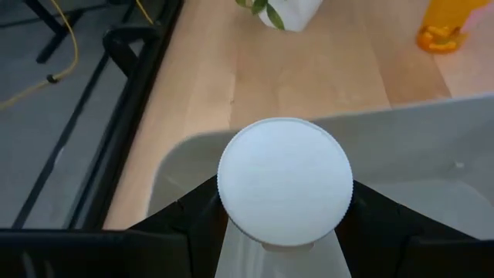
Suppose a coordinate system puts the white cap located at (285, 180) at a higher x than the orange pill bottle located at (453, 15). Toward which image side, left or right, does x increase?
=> Left.
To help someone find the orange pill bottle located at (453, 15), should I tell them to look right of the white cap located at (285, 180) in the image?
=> Yes.
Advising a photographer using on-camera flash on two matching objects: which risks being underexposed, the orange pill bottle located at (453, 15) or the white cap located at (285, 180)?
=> The orange pill bottle.
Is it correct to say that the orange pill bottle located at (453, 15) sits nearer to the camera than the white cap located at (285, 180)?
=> No.
